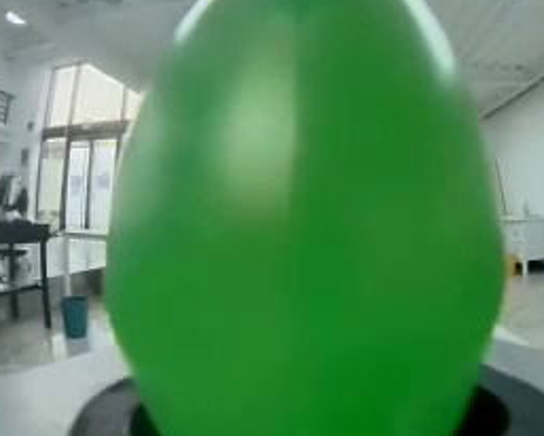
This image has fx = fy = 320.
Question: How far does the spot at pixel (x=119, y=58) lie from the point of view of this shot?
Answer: 352.7 cm.

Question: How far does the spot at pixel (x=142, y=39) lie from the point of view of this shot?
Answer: 321.7 cm.

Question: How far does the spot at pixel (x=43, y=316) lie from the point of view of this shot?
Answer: 271.4 cm.

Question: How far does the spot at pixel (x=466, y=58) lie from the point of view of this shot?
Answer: 338.0 cm.

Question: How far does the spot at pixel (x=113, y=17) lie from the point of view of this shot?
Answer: 248.2 cm.

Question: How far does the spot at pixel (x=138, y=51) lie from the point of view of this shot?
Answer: 352.5 cm.

